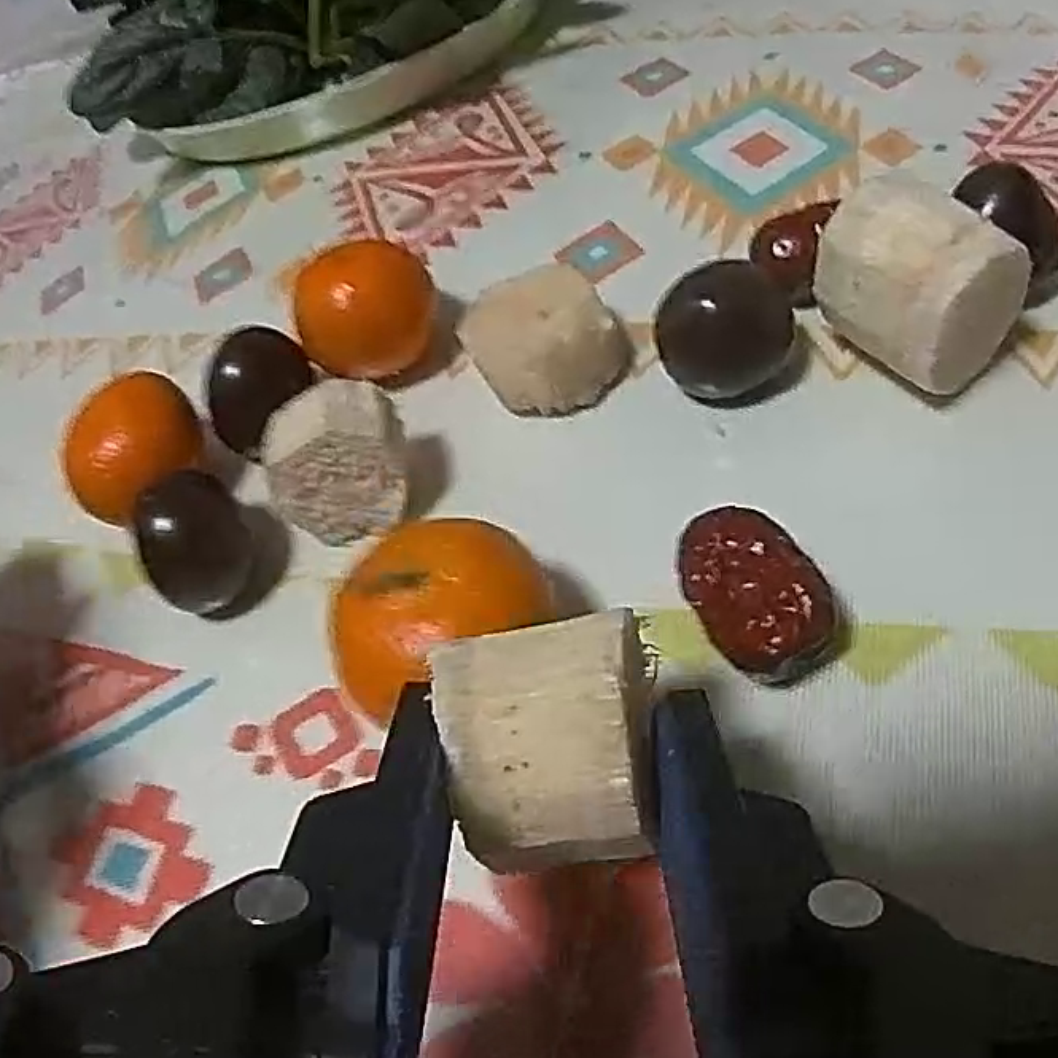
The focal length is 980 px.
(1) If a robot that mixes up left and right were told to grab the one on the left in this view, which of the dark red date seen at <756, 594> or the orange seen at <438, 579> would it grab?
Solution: the dark red date
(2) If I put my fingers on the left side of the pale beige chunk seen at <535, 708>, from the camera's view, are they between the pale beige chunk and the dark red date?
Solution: no
